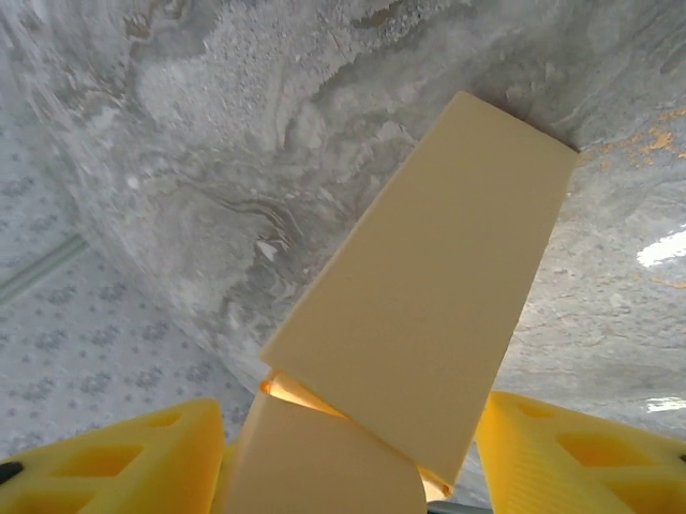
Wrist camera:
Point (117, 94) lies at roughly 28.8 centimeters from the camera.
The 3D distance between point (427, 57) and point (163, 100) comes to 18.5 centimeters.
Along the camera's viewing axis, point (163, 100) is 25.3 centimeters out.
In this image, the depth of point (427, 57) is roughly 13.2 centimeters.
